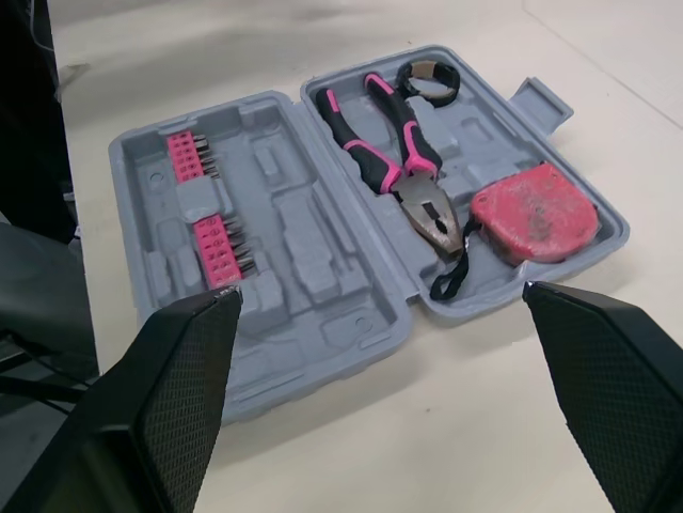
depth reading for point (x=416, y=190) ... 0.242 metres
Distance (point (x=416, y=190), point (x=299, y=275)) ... 0.085 metres
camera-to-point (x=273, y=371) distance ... 0.198 metres
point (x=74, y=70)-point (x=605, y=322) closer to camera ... Point (x=605, y=322)
